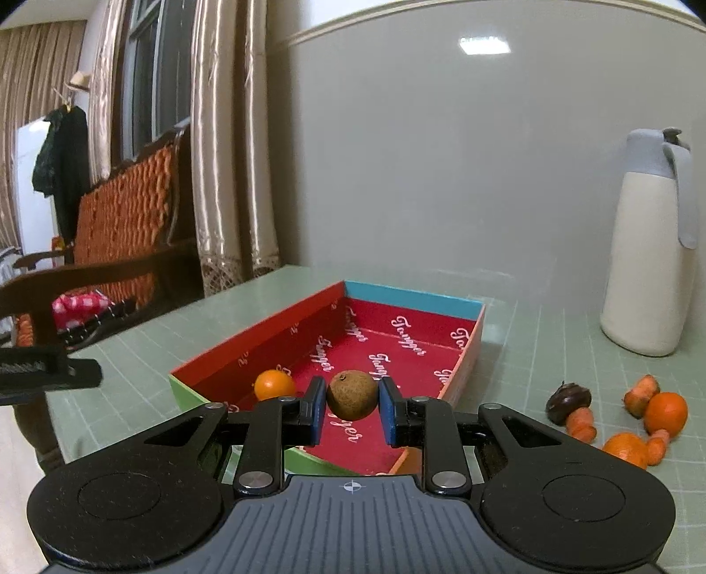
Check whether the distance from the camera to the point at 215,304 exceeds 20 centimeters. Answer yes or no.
yes

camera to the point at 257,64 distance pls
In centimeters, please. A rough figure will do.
55 centimeters

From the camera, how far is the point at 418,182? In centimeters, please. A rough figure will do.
54 centimeters

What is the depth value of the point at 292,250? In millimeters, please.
752 millimeters

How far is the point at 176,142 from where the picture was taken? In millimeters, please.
695 millimeters

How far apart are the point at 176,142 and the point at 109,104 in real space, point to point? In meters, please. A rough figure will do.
1.29 meters

